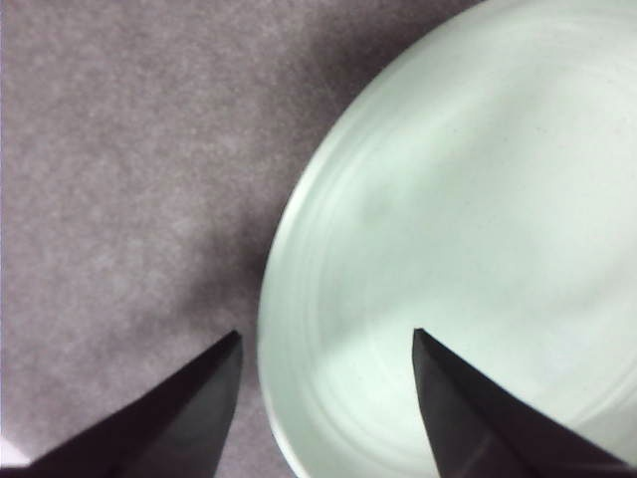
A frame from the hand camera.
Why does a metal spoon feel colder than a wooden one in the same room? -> Metal conducts heat away from your hand faster than wood does.
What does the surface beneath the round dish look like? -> Speckled grey-brown
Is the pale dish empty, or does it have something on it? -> Empty
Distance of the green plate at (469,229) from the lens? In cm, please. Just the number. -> 15.6
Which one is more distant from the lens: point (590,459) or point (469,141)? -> point (469,141)
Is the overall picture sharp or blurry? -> Blurry
